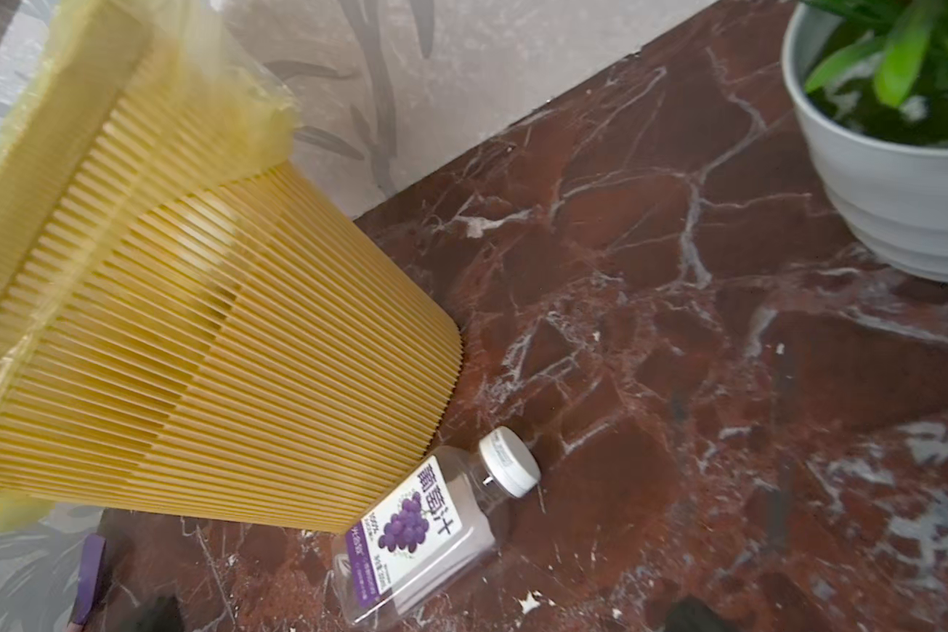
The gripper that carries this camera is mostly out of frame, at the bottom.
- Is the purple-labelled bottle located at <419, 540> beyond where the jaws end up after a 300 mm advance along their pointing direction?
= Nope.
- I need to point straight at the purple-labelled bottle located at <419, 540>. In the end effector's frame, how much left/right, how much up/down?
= 6 mm to the right, 163 mm down.
